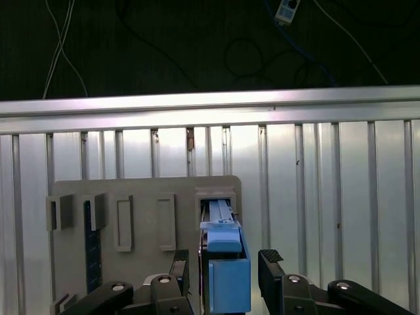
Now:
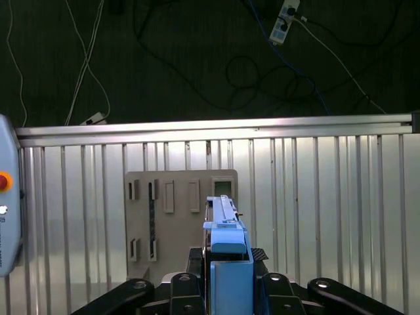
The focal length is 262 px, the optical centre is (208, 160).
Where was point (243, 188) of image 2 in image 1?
[249, 209]
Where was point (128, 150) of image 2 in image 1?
[56, 144]
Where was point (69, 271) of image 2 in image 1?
out of view
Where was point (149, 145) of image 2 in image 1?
[91, 135]
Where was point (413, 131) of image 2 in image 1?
out of view
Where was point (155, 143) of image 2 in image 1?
[101, 132]
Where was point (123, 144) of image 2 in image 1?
[48, 133]
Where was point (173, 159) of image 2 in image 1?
[131, 160]
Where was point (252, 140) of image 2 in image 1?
[264, 126]
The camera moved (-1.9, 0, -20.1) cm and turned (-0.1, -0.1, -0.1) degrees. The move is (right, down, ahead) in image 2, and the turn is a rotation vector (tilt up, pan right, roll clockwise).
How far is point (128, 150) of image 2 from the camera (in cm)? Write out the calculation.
In image 1: (56, 144)
Lens distortion: small
With the camera's turn undone = (56, 144) rotated by (0.1, 0.1, 0.1) degrees = (57, 143)
Shift in x = 57 - 128 = -71 px
Pixels from centre = 57 - 208 = -151 px
Depth = (focal length · move right - pixels from centre · move ahead) / shift = (262 · (-1.9) - (-151) · (-20.1)) / (-71) = (-497.8 - 3035.1) / (-71) = -3532.9 / (-71) = 49.8 cm
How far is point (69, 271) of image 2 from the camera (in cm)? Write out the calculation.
In image 1: out of view, so can't triangulate
Depth ≈ 49.5 cm
